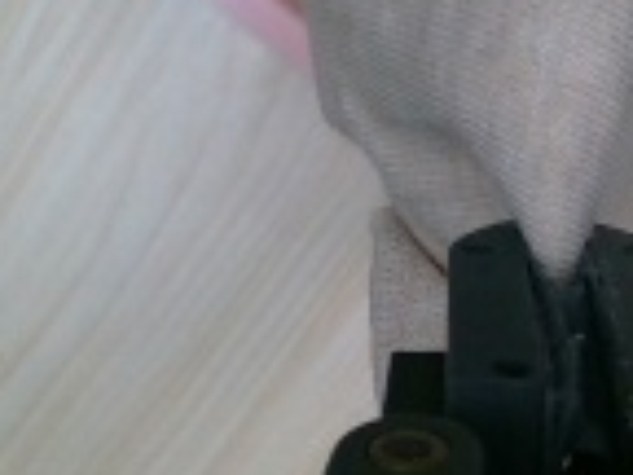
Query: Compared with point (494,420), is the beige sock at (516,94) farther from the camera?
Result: Yes
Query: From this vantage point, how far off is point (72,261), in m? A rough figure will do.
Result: About 0.35 m.
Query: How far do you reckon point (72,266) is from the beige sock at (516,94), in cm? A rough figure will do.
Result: I get 27 cm.
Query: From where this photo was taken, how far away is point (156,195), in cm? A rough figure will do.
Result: Roughly 34 cm.
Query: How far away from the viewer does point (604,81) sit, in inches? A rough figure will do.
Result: 4 in from the camera.
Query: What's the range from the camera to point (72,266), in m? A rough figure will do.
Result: About 0.36 m.
